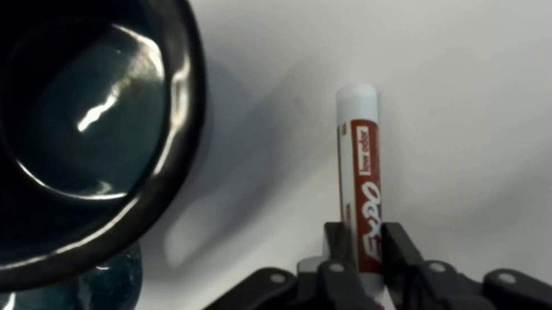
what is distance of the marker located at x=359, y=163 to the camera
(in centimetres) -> About 17.2 cm from the camera.
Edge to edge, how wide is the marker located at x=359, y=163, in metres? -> Around 0.017 m across.
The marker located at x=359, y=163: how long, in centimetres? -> I'd put the marker located at x=359, y=163 at 8.2 cm.
